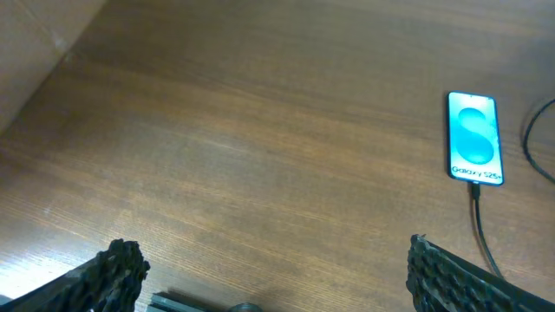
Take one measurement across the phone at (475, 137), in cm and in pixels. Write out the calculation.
Actual size ≈ 7.9 cm
Opposite edges: (448, 139), (498, 137)
Size in the image = √((498 - 448)² + (139 - 137)²) = 50 px
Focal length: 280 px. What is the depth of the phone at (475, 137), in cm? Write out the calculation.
Distance = focal length × actual size / size in the image = 280 × 7.9 / 50 = 44.2 cm
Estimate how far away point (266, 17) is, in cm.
55.7
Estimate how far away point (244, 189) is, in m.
0.415
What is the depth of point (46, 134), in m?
0.457
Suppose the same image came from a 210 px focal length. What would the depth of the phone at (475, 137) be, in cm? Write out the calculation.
Distance = focal length × actual size / size in the image = 210 × 7.9 / 50 = 33.2 cm
